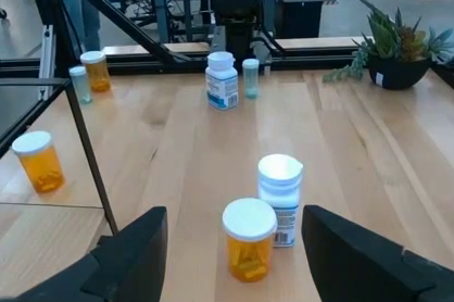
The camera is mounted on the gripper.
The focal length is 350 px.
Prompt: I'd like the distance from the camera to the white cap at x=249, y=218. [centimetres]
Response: The depth is 29.3 centimetres.

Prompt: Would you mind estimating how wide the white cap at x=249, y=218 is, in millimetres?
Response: Best guess: 44 millimetres.

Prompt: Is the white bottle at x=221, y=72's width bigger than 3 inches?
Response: Nope

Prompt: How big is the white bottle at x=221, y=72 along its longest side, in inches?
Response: My estimate is 3.6 inches.

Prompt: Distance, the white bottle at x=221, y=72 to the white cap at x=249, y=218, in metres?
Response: Somewhere around 0.325 metres.

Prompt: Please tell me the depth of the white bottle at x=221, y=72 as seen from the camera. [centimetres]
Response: Estimated at 55.6 centimetres.

